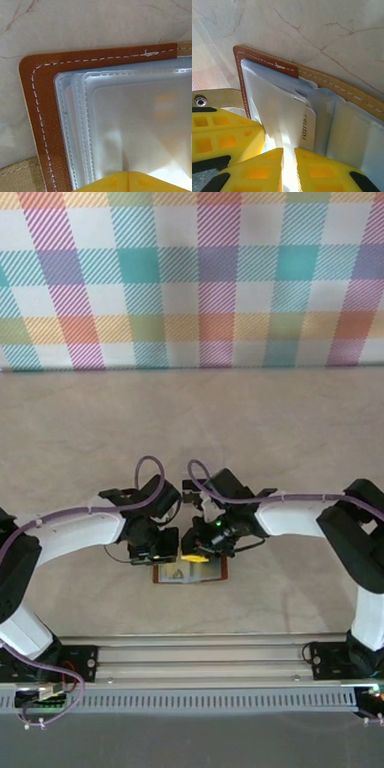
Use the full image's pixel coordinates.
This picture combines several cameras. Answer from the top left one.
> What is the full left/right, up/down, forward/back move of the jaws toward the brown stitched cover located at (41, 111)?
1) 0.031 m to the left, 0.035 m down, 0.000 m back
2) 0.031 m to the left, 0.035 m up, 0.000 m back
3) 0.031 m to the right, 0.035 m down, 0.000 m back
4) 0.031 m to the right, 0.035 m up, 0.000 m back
2
